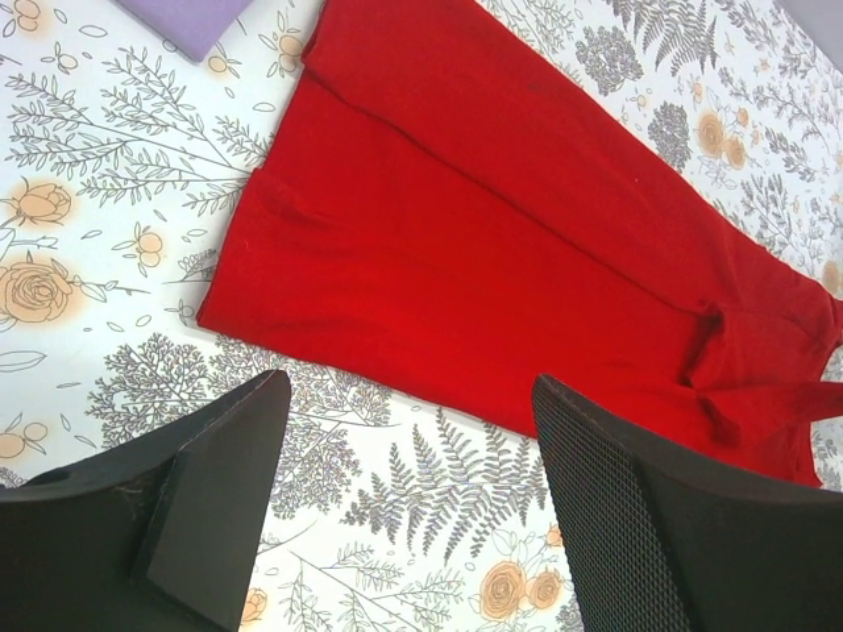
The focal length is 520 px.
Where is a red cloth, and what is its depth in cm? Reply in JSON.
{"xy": [452, 233], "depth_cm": 32.6}
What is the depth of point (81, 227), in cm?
23.2
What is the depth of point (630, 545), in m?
0.08
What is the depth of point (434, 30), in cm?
31.6
